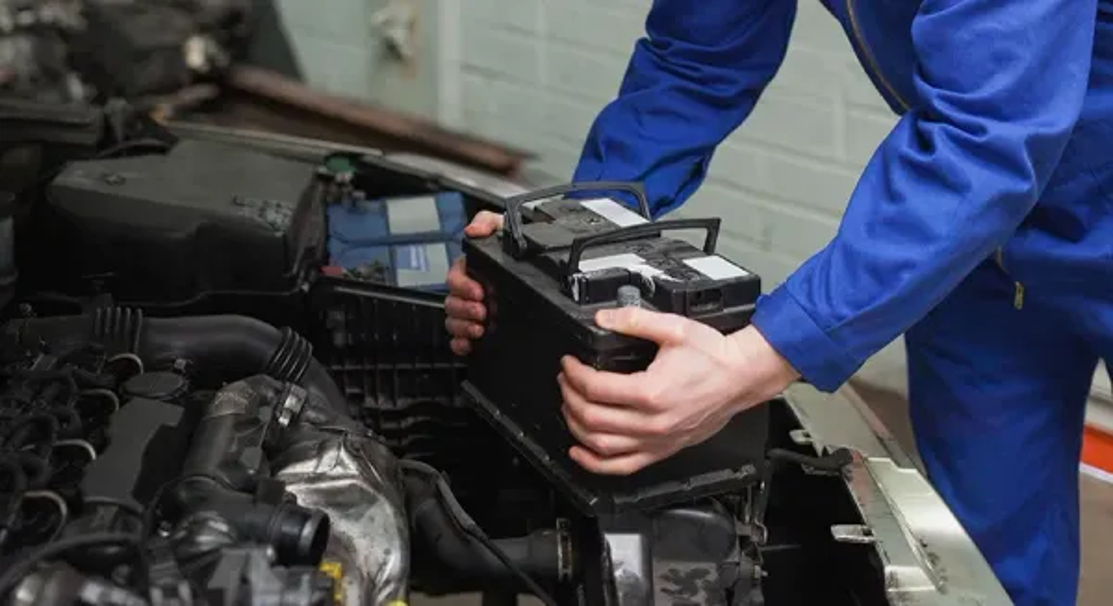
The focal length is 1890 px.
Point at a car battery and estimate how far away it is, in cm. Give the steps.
Location: (561, 319)
Endpoints: (535, 193), (676, 501)
Size in pixels = √((676 − 535)² + (501 − 193)²) = 339 px
True size ≈ 28.3 cm
Depth = focal length × true size / size in pixels = 1890 × 28.3 / 339 = 157.8 cm
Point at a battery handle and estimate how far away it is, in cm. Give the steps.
Location: (640, 232)
Endpoints: (568, 251), (720, 223)
Size in pixels = √((720 − 568)² + (251 − 223)²) = 155 px
True size ≈ 12.4 cm
Depth = focal length × true size / size in pixels = 1890 × 12.4 / 155 = 151.2 cm
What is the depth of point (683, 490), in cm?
157.2
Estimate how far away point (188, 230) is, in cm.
186.3
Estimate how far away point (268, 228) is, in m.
1.878
